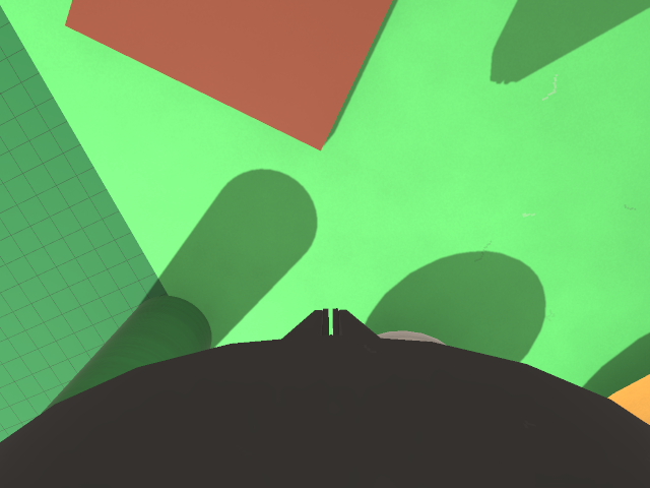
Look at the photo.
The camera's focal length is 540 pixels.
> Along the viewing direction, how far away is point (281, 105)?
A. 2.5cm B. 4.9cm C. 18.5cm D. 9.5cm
C
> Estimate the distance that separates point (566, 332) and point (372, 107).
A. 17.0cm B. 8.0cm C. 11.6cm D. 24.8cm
C
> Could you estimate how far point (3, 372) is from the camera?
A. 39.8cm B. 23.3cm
B
